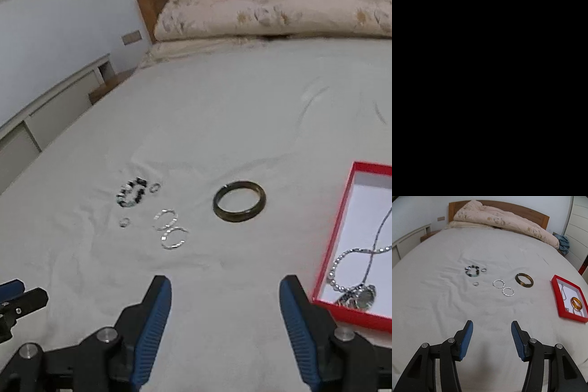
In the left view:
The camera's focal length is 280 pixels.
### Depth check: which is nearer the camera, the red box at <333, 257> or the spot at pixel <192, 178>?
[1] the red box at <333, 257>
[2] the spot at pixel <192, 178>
1

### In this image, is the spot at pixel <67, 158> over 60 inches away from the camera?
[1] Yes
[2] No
2

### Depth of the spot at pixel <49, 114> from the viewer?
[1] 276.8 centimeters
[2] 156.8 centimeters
2

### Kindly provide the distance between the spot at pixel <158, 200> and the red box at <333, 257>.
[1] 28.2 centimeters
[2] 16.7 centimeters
1

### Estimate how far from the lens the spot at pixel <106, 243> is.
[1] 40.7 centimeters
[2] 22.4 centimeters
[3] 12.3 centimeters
1

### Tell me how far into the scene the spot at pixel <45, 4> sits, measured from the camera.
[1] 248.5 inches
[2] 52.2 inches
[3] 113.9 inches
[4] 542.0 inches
2

